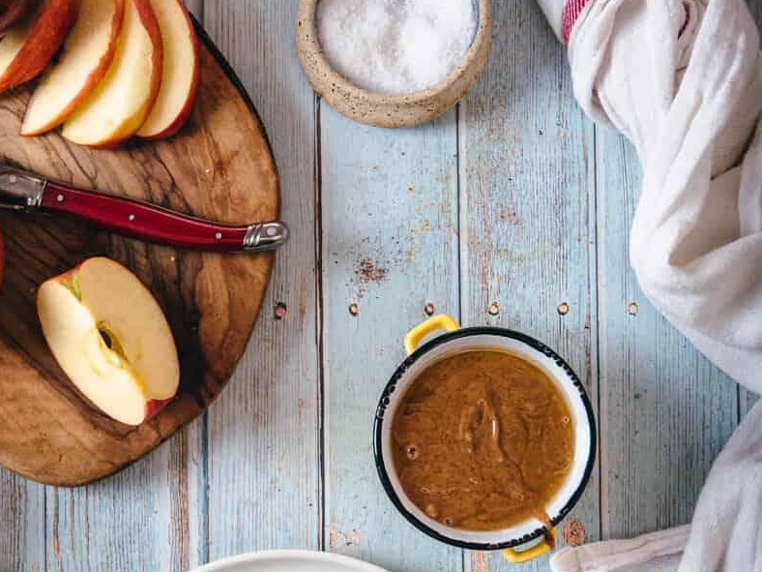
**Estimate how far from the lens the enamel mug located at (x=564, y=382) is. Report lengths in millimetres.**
Its depth is about 505 mm.

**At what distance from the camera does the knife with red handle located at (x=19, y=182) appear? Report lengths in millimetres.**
It's about 495 mm away.

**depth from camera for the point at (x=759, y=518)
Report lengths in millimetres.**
Maybe 516 mm.

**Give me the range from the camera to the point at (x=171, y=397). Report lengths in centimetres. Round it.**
Depth: 51 cm.

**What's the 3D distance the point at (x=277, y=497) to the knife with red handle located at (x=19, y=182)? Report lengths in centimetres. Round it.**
Approximately 17 cm.

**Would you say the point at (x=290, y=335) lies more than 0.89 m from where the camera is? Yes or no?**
no

